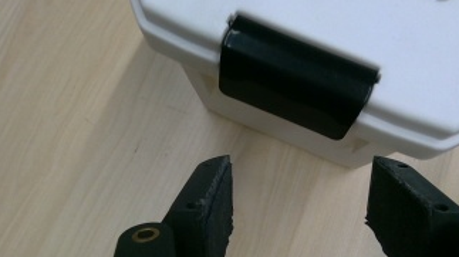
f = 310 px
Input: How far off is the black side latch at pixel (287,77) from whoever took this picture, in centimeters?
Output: 13.5 cm
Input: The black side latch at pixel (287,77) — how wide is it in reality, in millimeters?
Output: 35 mm
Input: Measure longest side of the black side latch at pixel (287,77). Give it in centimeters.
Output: 6.6 cm
